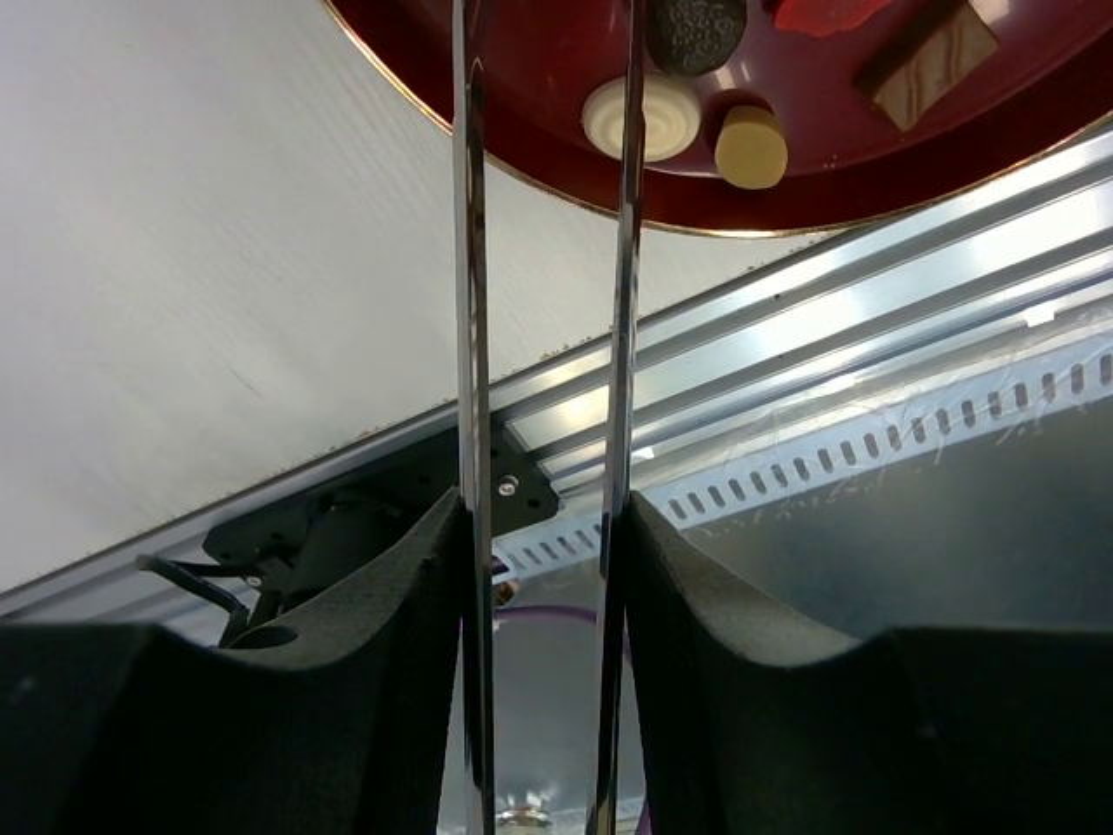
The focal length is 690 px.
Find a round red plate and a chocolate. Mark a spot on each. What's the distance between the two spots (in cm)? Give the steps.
Round red plate: pixel (1040, 87), depth: about 21.3 cm
Chocolate: pixel (945, 42), depth: about 19.7 cm
Gap across the image: about 4.0 cm
Depth gap = 21.3 - 19.7 = 1.6 cm
Straight-line distance = sqrt(gap across the image^2 + depth gap^2) = sqrt(4.0^2 + 1.6^2) = 4.3 cm
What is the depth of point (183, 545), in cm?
39.8
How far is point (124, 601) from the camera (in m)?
0.438
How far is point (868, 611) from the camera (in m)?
0.418
